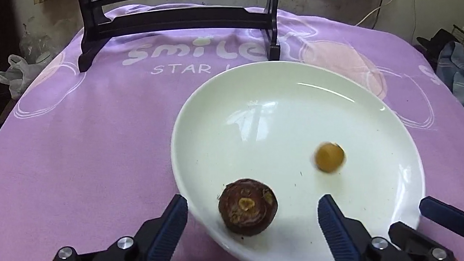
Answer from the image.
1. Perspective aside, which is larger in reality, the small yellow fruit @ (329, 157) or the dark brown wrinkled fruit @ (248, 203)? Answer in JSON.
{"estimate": "dark brown wrinkled fruit"}
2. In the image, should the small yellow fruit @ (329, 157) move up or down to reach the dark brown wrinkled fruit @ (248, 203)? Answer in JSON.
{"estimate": "down"}
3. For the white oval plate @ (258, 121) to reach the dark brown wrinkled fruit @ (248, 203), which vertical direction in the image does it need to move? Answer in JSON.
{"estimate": "down"}
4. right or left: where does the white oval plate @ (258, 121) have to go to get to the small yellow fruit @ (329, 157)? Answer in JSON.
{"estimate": "right"}
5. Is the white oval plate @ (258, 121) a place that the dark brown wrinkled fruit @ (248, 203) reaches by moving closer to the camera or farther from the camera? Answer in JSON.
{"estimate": "farther"}
